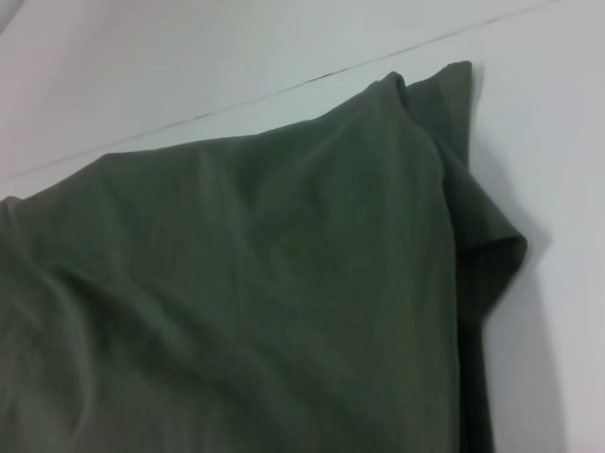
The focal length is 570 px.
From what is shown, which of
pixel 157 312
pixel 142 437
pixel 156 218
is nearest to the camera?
pixel 142 437

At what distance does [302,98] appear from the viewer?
0.40 meters

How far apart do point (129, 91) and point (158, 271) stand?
0.888 ft

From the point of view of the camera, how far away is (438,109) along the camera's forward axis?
31.9 centimetres

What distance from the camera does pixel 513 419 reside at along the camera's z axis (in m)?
0.21

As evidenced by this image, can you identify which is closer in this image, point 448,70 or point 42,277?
point 448,70

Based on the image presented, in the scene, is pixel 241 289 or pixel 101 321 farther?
pixel 101 321

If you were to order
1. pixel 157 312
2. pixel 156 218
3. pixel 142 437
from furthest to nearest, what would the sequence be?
pixel 156 218
pixel 157 312
pixel 142 437

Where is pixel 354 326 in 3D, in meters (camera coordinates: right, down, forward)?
(0.022, 0.044, 0.261)

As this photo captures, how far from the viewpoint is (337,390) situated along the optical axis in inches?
9.71

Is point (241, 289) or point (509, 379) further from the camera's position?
point (241, 289)

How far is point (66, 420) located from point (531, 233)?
0.26 m

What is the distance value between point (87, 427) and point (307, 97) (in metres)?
0.24

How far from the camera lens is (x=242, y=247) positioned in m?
0.33

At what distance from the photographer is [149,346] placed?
32.1cm

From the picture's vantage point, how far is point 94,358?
0.34 meters

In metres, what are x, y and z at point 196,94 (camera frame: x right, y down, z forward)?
(-0.094, -0.113, 0.483)

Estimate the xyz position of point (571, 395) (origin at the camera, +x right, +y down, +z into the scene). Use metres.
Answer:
(0.092, 0.059, 0.203)

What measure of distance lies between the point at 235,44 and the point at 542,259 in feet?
1.16

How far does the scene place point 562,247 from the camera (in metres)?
0.24

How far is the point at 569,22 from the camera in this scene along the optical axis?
12.28 inches

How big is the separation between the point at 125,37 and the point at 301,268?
0.47 meters

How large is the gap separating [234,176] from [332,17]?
0.546 ft
